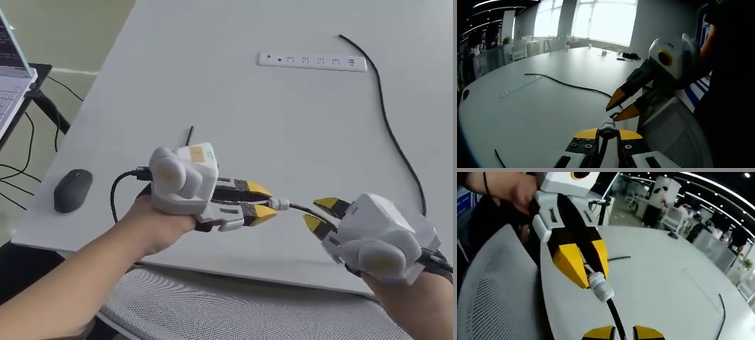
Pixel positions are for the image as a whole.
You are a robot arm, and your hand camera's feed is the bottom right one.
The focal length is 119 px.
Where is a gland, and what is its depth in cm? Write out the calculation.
Location: (602, 287)
Endpoints: (591, 273), (608, 299)
Size in pixels = sqrt((608 - 591)**2 + (299 - 273)**2) = 31 px
Actual size ~ 3.0 cm
Depth = focal length * actual size / size in pixels = 119 * 3.0 / 31 = 11.5 cm
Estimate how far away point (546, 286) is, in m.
0.27
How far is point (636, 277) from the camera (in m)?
0.40
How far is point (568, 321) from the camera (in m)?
0.22
